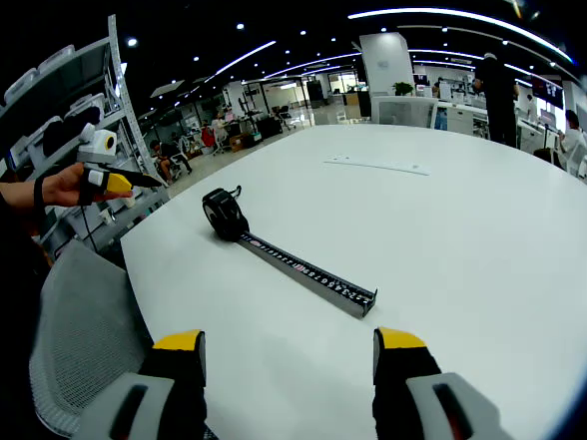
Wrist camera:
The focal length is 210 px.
> From the camera's point of view, is point (377,145) or point (242,198) farther away? Answer in a sentence.
Point (377,145) is the more distant one.
> What is the distance between the camera and point (261,78)? In centimeters, please. Tell me briefly.
Close to 522.8 cm.
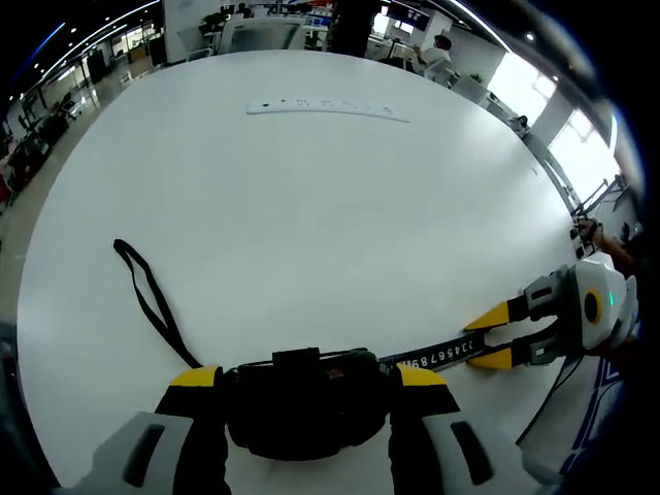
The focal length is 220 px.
> From the camera's point of view, is point (134,248) or point (439,100) farther away? Answer in a sentence.
Point (439,100) is the more distant one.
> What is the distance between the camera and point (219,227)? In centimeters, please. Tell me briefly.
Close to 18.5 cm.
